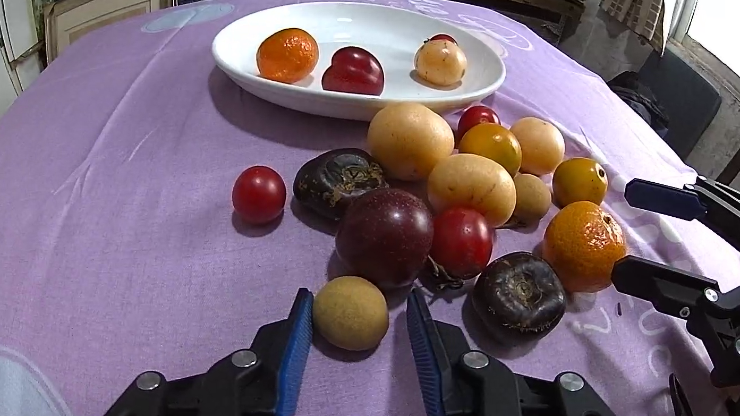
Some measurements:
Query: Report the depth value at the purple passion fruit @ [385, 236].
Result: around 0.117 m
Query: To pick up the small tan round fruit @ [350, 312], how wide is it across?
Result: around 0.027 m
